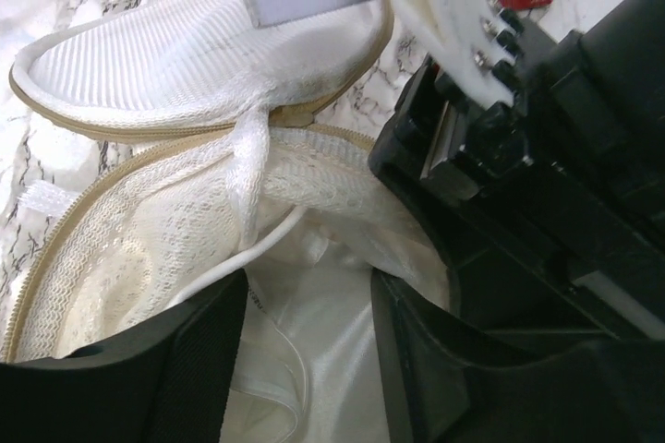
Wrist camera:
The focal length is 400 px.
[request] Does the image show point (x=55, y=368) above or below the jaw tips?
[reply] below
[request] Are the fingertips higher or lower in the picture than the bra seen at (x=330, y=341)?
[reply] higher
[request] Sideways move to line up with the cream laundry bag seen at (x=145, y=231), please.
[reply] left 4.8 cm
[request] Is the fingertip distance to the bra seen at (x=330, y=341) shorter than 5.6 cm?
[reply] yes
